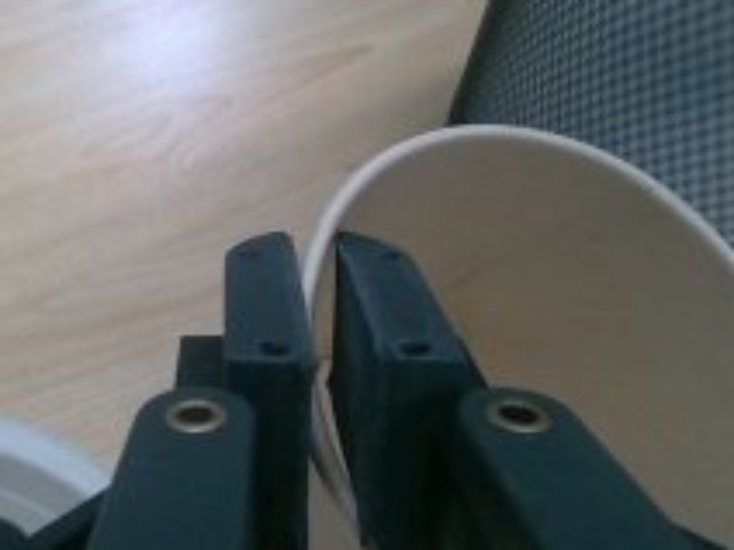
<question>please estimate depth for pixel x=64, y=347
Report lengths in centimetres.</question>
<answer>20.0 cm.</answer>
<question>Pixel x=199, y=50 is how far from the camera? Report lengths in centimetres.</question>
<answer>29.3 cm.</answer>
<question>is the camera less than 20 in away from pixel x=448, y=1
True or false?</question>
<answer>True.</answer>
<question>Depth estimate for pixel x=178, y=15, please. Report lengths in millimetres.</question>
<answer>304 mm.</answer>
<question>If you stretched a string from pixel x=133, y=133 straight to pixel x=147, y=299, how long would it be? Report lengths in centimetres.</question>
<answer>7.2 cm.</answer>
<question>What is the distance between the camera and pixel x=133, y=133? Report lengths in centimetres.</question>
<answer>25.6 cm.</answer>
